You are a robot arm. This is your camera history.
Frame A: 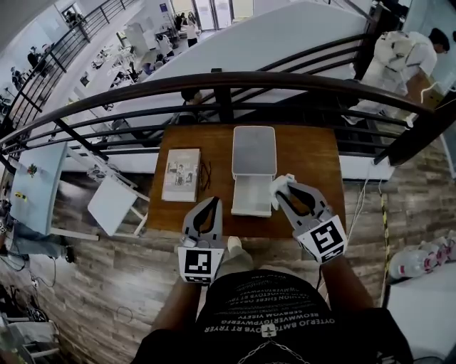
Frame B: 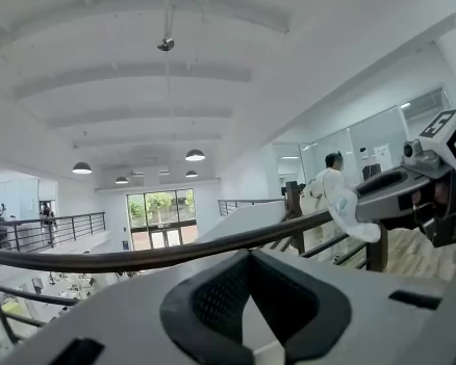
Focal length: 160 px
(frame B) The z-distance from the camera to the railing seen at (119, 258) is 1.9 ft.
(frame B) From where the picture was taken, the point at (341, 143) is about 10.8 ft away.
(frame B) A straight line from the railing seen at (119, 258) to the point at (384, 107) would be 14.0 ft long.
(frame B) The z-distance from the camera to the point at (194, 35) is 6.7 ft.
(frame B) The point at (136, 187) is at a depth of 22.3 ft.
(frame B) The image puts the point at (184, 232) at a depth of 23.5 ft.
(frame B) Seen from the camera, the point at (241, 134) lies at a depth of 13.7 ft.
